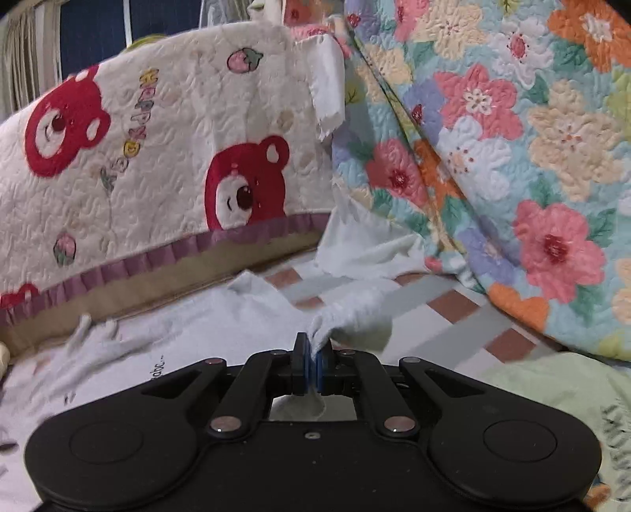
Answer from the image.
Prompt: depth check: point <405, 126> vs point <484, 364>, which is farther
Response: point <405, 126>

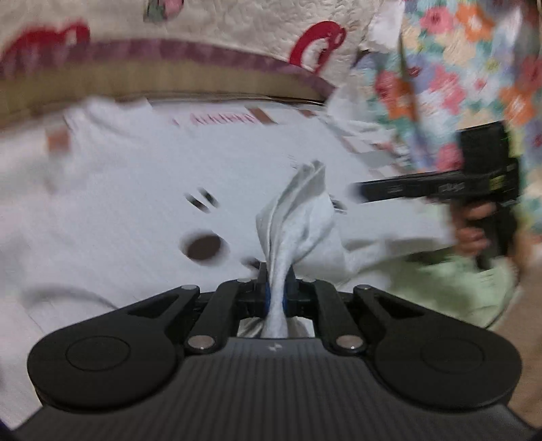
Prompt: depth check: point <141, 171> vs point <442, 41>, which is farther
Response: point <442, 41>

